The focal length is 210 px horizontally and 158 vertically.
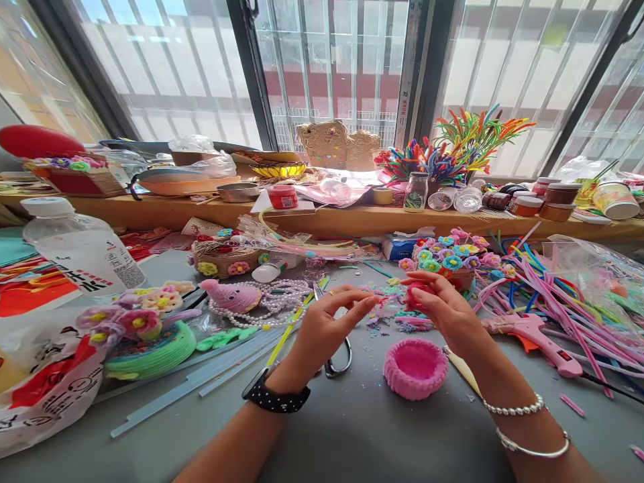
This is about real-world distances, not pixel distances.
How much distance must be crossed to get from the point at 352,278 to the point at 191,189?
1.694 ft

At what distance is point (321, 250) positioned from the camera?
49.3cm

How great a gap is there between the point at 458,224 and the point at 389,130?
0.79 meters

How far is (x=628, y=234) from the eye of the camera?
35.2 cm

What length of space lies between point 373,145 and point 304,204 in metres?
0.70

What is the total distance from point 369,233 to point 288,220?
0.21 meters

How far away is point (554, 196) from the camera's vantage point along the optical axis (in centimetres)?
38.9

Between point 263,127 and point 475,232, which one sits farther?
point 263,127

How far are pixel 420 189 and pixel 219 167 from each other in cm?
58.2

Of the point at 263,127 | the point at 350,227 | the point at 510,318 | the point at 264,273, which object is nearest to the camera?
the point at 510,318

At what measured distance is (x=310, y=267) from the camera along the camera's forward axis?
0.50 m

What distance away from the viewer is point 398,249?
496mm

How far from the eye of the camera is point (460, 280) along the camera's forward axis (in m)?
0.36

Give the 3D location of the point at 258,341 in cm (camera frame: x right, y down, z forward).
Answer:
(-8.4, 18.8, 34.0)

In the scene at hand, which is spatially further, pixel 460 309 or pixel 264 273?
pixel 264 273

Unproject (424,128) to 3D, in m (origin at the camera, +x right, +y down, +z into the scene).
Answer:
(0.446, -0.676, 0.851)

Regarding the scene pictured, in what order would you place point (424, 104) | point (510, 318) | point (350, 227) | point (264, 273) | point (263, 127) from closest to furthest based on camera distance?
1. point (510, 318)
2. point (264, 273)
3. point (350, 227)
4. point (424, 104)
5. point (263, 127)

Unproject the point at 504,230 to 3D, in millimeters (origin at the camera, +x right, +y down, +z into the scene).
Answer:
(459, -39, 442)

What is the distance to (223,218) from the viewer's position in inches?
25.70

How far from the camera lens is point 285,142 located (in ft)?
3.64

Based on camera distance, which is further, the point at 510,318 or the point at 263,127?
the point at 263,127

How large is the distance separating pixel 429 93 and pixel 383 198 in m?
0.72

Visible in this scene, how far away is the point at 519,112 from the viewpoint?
30.35 inches
